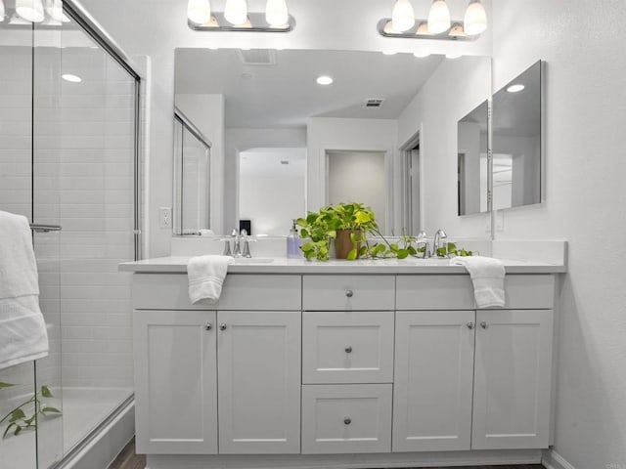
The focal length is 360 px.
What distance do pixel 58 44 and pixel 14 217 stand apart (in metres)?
0.67

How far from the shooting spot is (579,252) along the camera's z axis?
133cm

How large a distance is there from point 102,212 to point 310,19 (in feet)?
4.70

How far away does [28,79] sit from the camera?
1241mm

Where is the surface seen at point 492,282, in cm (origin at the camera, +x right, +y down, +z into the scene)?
(67, 18, 134)

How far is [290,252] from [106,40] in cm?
124

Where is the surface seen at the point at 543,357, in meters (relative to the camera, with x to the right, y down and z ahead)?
(0.90, 0.48, 1.39)

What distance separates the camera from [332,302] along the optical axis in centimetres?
136

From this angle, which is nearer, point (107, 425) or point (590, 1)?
point (590, 1)

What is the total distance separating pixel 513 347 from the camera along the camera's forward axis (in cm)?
139

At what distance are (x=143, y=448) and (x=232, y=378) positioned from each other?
428 mm

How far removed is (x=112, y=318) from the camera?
5.76 ft

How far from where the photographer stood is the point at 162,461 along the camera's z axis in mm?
1412

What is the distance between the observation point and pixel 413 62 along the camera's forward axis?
6.19ft

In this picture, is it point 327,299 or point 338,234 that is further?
point 338,234

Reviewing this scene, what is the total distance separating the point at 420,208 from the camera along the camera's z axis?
1.92 meters

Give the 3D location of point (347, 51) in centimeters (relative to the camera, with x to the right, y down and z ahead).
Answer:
(18, -96, 187)

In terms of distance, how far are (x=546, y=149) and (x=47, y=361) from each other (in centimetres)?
208

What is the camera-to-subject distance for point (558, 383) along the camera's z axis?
1.43m

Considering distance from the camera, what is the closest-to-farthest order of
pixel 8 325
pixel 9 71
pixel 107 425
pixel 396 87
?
pixel 8 325 → pixel 9 71 → pixel 107 425 → pixel 396 87

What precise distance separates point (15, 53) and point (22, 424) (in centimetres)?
128

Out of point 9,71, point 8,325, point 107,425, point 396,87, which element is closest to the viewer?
point 8,325

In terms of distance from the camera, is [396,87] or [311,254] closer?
[311,254]
